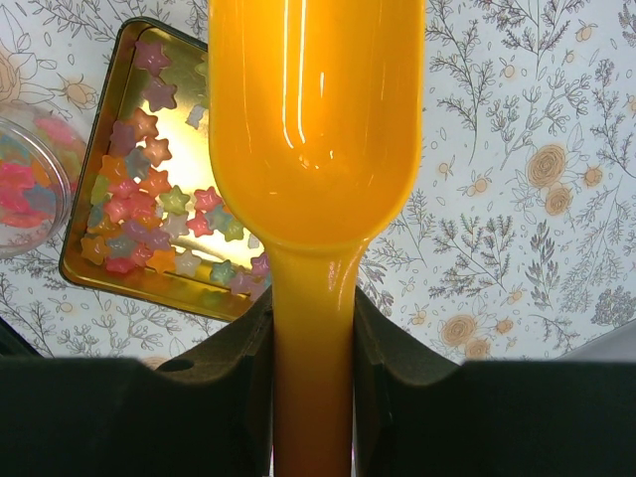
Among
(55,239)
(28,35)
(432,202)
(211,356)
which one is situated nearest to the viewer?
(211,356)

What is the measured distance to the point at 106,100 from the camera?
0.226 meters

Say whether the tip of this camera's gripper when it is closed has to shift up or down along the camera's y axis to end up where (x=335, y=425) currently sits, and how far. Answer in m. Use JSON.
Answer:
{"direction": "down", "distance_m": 0.028}

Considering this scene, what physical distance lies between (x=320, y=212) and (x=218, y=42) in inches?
1.92

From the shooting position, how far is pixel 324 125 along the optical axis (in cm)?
10.0

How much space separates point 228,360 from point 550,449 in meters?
0.060

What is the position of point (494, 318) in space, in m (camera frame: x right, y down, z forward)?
(0.188, 0.081, 0.414)

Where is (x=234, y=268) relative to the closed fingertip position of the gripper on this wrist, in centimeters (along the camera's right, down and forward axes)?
(-6.8, 0.2, 17.3)

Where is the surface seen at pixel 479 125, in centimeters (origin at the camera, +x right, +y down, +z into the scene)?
(13.4, -9.8, 32.3)

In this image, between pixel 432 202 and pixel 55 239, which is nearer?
pixel 55 239

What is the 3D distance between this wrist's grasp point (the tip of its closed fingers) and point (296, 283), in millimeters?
54

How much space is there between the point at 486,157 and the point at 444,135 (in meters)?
0.047

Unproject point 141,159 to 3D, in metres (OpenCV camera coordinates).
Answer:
(-0.123, -0.058, 0.270)

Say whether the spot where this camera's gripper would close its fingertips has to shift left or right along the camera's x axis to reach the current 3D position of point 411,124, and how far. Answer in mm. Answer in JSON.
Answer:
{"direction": "right", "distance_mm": 24}

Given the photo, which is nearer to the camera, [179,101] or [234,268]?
[179,101]

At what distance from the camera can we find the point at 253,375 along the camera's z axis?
7.5 centimetres

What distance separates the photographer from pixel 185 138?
0.275 m

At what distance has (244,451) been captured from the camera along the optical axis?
70 millimetres

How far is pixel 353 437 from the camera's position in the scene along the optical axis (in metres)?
0.110

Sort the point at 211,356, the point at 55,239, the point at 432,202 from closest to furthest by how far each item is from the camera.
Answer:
1. the point at 211,356
2. the point at 55,239
3. the point at 432,202

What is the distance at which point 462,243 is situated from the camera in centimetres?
36.7

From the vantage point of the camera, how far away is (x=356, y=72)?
98 millimetres

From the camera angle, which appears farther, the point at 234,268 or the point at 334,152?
the point at 234,268

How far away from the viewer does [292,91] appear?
0.101 meters

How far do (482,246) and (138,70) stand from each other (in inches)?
12.66

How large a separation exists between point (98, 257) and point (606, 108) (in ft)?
1.432

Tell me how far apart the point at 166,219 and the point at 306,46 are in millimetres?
225
